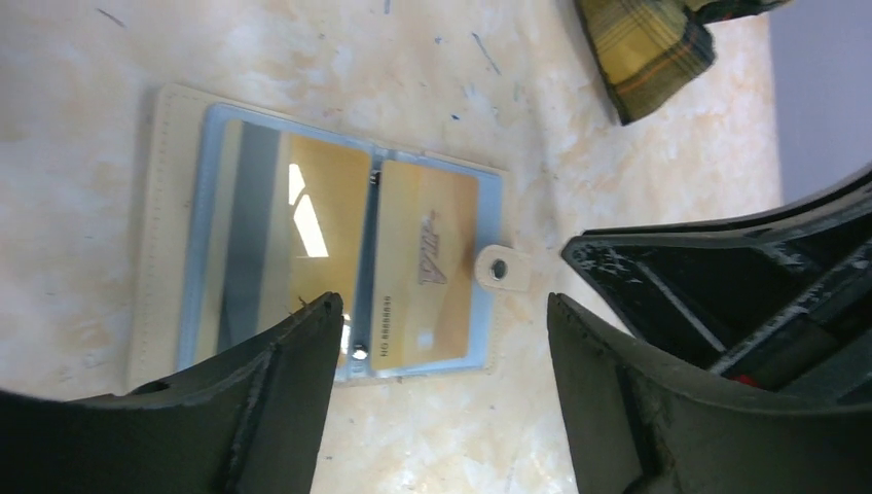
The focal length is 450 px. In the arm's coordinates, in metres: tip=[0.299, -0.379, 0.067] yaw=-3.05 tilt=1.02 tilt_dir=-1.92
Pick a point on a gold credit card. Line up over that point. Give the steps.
Gold credit card: at (428, 196)
Spot straight below the gripper: (377, 293)
Error right in the image ≈ 0.023 m
Error up in the image ≈ 0.043 m
Image right, in the arm's axes = (cos(yaw), sin(yaw)) = (cos(-3.05), sin(-3.05)) = (-0.996, -0.091)
Image up, in the arm's axes = (-sin(yaw), cos(yaw)) = (0.091, -0.996)
Move = error right * image right + error up * image up = 0.023 * (-0.996, -0.091) + 0.043 * (0.091, -0.996) = (-0.019, -0.045) m
New position = tip + move = (0.299, -0.379) + (-0.019, -0.045) = (0.280, -0.424) m
Length of the move = sqrt((-0.019)^2 + (-0.045)^2) = 0.049 m
Already lined up (within 0.02 m)? 0.049 >= 0.02, so no
